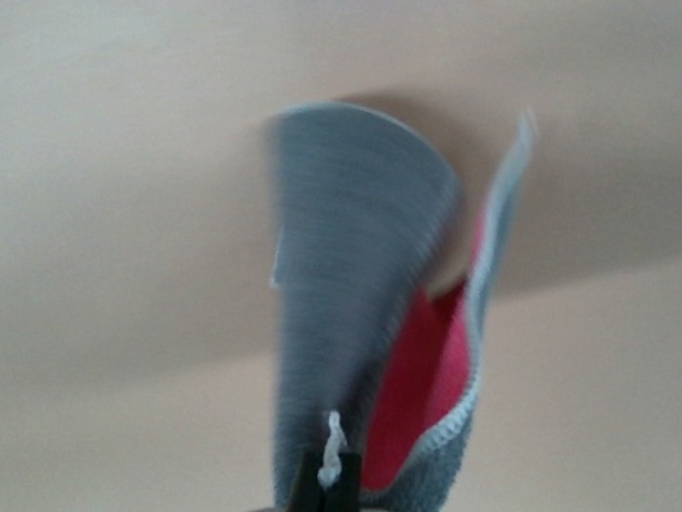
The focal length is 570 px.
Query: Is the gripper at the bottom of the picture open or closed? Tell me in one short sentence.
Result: The gripper looks closed.
Query: What distance separates point (x=132, y=509) from the camera (centimetres)?
Result: I'd estimate 47.5 centimetres.
Query: The spot at (x=368, y=309) nearer to the lens than point (x=239, y=393)?
Result: Yes
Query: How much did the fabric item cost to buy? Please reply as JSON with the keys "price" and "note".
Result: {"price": null, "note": "I can't tell the price from the photo."}
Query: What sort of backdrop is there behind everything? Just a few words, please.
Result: A plain beige surface
